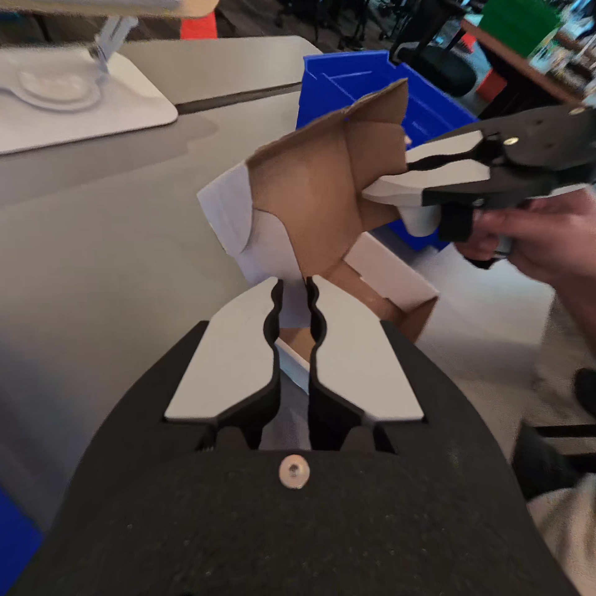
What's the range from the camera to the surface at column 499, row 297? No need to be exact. From the lens, the surface at column 499, row 297 is about 0.37 metres away.
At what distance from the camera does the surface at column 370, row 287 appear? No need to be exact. The depth of the surface at column 370, row 287 is 0.29 metres.
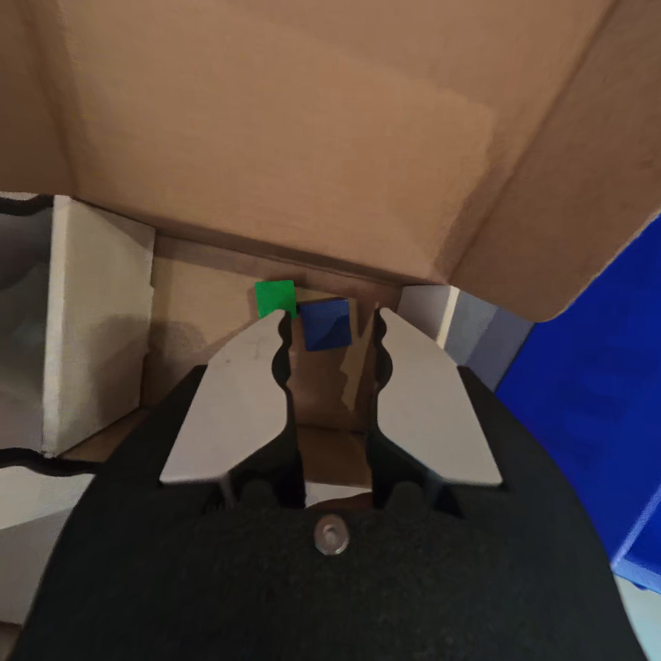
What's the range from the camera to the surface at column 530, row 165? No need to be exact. From the lens, the surface at column 530, row 165 is about 0.09 metres away.
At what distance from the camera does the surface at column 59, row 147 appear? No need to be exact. The depth of the surface at column 59, row 147 is 0.09 metres.
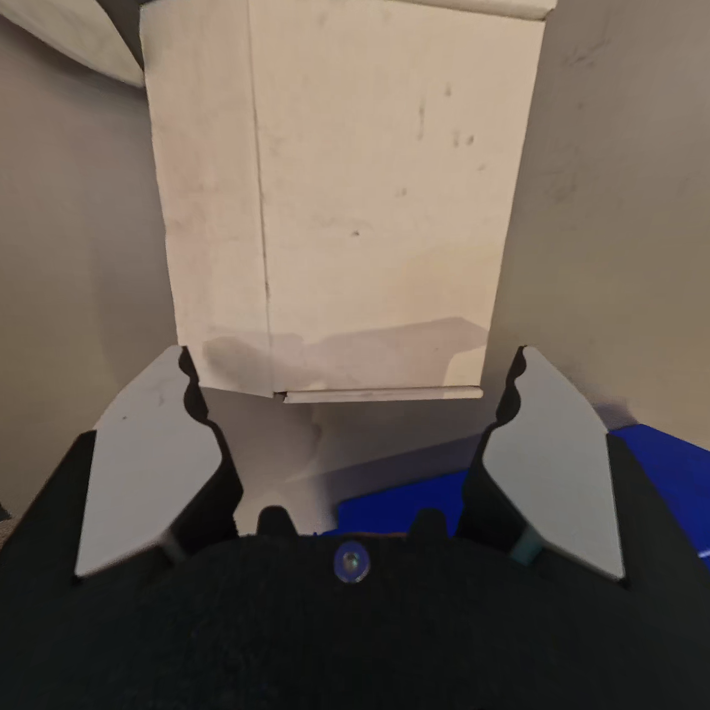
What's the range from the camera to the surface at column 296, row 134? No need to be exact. From the lens, the surface at column 296, row 134 is about 0.11 metres away.
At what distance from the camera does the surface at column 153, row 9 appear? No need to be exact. The depth of the surface at column 153, row 9 is 0.11 metres.
